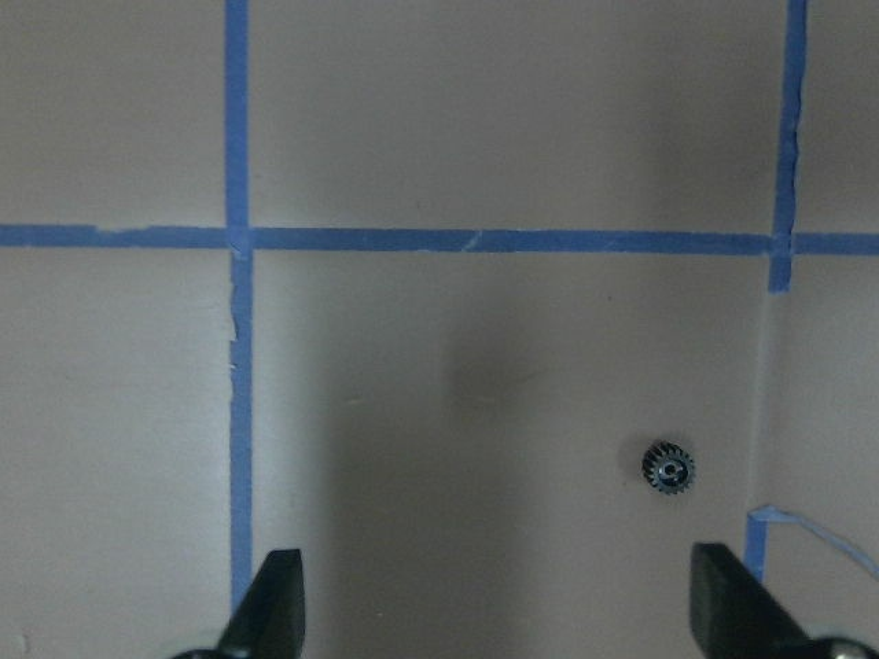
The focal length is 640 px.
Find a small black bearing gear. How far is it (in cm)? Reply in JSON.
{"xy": [669, 467], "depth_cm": 29.5}
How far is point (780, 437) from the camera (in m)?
0.297
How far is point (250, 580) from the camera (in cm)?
30.3
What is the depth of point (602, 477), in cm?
29.9
